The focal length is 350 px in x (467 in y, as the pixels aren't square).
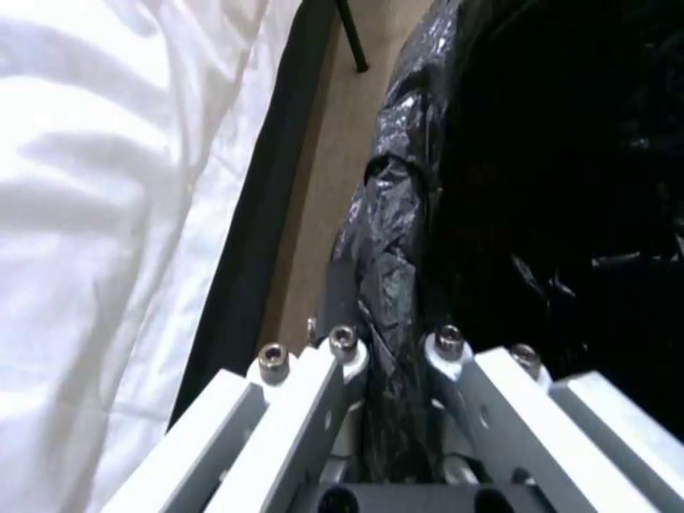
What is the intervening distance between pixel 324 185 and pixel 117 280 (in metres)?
0.556

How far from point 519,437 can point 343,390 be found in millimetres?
40

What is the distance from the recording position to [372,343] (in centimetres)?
9.8

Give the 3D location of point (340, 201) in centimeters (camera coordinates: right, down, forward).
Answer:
(-0.1, -8.2, 69.7)

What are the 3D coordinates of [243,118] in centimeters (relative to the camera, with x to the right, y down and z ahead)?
(-8.8, -9.3, 31.3)

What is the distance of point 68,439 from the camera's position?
0.177 metres

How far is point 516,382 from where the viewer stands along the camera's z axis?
0.075 m

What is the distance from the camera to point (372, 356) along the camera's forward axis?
0.319 feet

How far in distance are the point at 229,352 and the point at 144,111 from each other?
176 mm

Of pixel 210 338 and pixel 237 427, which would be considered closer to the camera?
pixel 237 427

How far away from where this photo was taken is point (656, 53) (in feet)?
0.510

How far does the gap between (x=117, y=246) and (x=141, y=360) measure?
5.9 cm

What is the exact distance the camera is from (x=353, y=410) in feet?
0.306

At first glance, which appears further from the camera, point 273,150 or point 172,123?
point 273,150

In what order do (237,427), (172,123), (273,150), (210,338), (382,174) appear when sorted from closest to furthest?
(237,427), (382,174), (172,123), (210,338), (273,150)

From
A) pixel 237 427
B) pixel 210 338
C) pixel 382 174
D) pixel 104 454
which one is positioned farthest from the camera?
pixel 210 338

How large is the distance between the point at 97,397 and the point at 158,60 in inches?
6.14

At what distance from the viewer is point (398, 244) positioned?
0.338ft

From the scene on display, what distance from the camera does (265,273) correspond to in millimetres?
382

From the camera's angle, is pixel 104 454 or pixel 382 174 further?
pixel 104 454

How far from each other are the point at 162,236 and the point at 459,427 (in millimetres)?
209

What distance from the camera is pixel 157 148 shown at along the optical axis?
21.9cm

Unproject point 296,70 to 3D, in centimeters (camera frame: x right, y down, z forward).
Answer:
(-6.0, -18.9, 47.2)
